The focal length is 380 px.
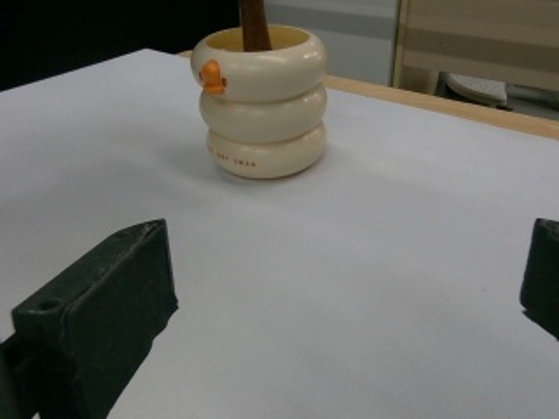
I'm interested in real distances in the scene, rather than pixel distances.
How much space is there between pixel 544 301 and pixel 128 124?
1.348ft

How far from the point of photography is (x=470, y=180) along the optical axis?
0.958 feet

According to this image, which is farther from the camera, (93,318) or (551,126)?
(551,126)

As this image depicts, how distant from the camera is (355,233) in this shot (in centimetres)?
25.3

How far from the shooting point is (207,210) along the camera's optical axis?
28.5cm

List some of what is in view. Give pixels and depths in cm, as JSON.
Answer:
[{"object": "brush handle", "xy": [254, 23], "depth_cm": 27.7}, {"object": "cup", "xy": [262, 100], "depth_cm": 26.7}]

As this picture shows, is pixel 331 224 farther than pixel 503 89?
No

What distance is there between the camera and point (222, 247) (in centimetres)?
25.3

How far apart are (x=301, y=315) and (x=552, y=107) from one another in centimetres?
210.5

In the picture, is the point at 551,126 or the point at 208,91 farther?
the point at 551,126

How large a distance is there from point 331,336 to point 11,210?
25.8 cm

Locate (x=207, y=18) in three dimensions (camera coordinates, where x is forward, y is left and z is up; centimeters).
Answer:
(121.7, 22.6, 60.4)

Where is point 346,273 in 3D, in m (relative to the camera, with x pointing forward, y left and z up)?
(0.226, -0.041, -0.038)

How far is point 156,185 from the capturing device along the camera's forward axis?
316 mm

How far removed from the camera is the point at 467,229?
24.7cm

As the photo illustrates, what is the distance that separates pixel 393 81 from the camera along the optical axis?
1.46m

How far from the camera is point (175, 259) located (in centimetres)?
24.7

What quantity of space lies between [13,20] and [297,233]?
2.747ft
